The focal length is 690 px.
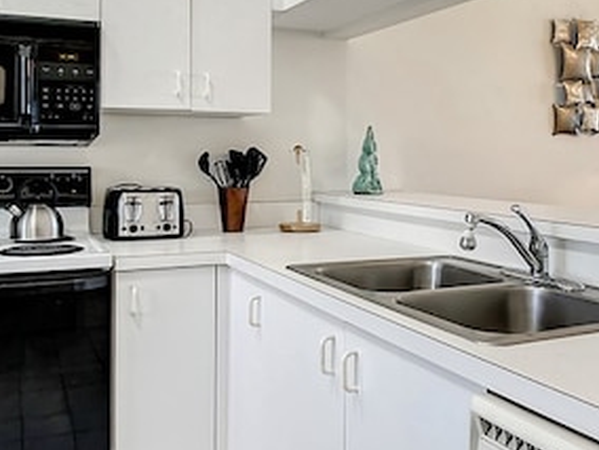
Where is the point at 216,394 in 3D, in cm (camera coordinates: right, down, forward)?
(-27, 53, 233)

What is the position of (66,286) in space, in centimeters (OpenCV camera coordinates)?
(-68, 17, 206)

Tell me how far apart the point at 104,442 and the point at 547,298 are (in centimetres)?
135

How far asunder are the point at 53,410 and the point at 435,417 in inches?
50.0

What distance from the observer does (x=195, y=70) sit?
246cm

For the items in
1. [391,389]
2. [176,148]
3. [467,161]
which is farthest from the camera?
[467,161]

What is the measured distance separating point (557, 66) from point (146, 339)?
262 centimetres

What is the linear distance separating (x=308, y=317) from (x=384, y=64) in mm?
1653

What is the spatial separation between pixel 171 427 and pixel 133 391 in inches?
6.8

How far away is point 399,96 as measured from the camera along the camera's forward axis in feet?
10.3

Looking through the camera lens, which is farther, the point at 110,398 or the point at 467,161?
the point at 467,161

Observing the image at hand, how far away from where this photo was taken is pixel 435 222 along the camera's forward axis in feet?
7.51

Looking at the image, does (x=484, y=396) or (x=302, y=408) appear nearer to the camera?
(x=484, y=396)

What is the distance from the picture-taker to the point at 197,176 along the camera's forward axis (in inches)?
111

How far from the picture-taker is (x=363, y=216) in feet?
8.90

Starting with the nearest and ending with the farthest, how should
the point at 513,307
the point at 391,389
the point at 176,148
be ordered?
1. the point at 391,389
2. the point at 513,307
3. the point at 176,148

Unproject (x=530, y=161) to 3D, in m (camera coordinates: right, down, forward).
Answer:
(1.20, -0.34, 3.60)

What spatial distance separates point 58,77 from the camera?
7.40 feet

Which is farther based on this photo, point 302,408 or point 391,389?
point 302,408

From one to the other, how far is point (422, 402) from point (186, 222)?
5.01 ft

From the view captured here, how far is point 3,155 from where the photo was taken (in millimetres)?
2484

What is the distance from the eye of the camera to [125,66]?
2.36 meters

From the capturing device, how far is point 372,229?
2.66m
